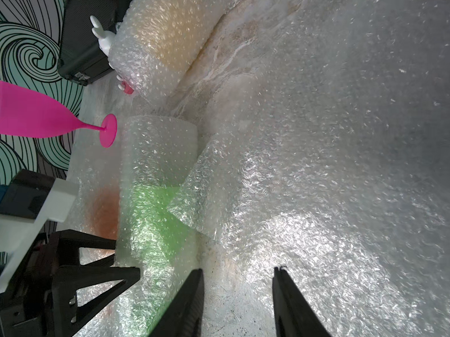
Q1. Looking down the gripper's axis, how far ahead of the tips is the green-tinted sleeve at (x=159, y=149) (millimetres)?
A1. Around 170 mm to go.

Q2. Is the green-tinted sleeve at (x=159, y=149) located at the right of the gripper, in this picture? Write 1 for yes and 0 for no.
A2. 0

